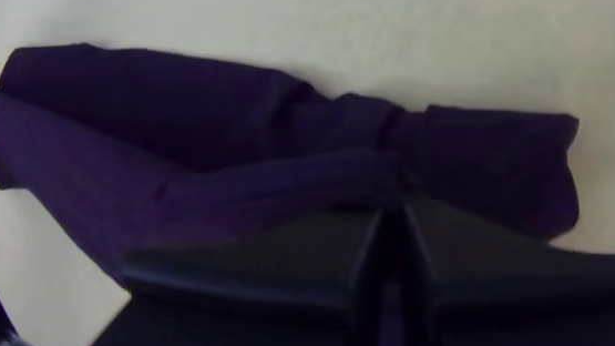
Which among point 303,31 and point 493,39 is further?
point 303,31

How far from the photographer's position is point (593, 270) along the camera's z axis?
0.04m

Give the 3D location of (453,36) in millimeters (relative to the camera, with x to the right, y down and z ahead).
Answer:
(90, -85, 214)

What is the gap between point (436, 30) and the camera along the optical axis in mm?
217

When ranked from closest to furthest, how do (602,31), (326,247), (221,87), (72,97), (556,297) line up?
1. (556,297)
2. (326,247)
3. (602,31)
4. (221,87)
5. (72,97)

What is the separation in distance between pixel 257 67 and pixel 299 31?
0.125ft

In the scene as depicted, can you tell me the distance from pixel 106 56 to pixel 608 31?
1.330ft

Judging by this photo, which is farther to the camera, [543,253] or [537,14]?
[537,14]

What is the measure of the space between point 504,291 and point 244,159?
0.22 meters

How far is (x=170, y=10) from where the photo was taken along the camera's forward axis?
0.29 metres

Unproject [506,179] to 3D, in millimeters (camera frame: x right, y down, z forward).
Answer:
(105, 6, 185)

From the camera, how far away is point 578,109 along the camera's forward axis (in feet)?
0.61

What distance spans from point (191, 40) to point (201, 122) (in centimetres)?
7.3

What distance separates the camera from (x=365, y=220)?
0.08 metres

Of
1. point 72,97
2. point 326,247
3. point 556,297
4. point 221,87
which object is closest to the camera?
point 556,297

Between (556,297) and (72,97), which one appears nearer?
(556,297)

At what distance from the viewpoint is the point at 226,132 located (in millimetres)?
255

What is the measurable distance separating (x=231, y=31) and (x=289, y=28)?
0.162ft

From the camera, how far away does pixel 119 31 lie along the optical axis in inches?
12.52

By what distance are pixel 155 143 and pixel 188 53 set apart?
2.93 inches

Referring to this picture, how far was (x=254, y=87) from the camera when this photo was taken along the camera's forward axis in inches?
9.74

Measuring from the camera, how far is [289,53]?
25.2cm

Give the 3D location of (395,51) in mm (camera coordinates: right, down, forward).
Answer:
(54, -76, 227)
